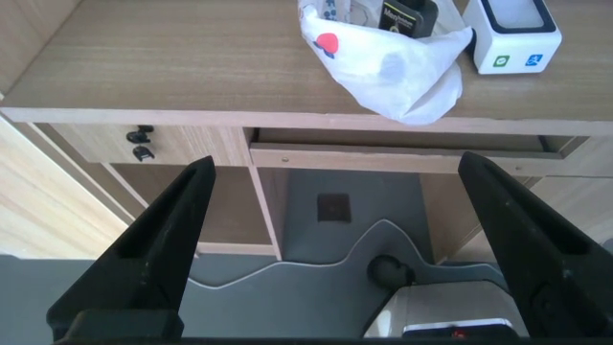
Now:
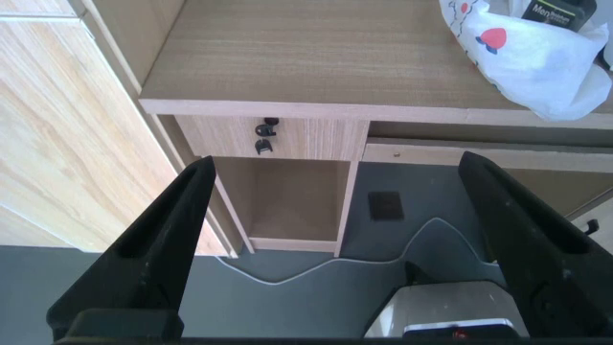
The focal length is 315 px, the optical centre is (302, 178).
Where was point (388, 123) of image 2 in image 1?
[269, 128]
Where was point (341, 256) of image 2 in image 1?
[284, 259]
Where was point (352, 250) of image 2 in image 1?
[296, 253]
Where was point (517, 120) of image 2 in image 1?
[382, 124]
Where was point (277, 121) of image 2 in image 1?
[151, 128]
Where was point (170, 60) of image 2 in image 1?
[42, 68]
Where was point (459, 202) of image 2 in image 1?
[407, 204]
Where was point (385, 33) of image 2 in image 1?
[266, 37]
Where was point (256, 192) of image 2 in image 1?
hidden
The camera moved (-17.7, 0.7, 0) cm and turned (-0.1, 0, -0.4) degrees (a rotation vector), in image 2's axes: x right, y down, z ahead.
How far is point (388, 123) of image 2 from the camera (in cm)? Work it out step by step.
In image 1: (269, 128)
Lens distortion: small
Without the rotation = (269, 128) rotated by (0.1, 0, 0.4) degrees = (269, 127)
Parallax in x = 269 − 388 = -119 px
Pixels from centre = 269 − 302 = -33 px
Depth = (focal length × move right − pixels from centre × move ahead) / parallax = (315 × (-17.7) − (-33) × 0) / (-119) = (-5575.5 − 0) / (-119) = -5575.5 / (-119) = 46.9 cm
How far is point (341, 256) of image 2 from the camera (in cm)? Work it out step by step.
In image 1: (284, 259)
Lens distortion: small
Without the rotation = (284, 259) rotated by (0.1, 0, 0.4) degrees = (283, 258)
Parallax in x = 283 − 341 = -58 px
Pixels from centre = 283 − 302 = -19 px
Depth = (focal length × move right − pixels from centre × move ahead) / parallax = (315 × (-17.7) − (-19) × 0) / (-58) = (-5575.5 − 0) / (-58) = -5575.5 / (-58) = 96.1 cm
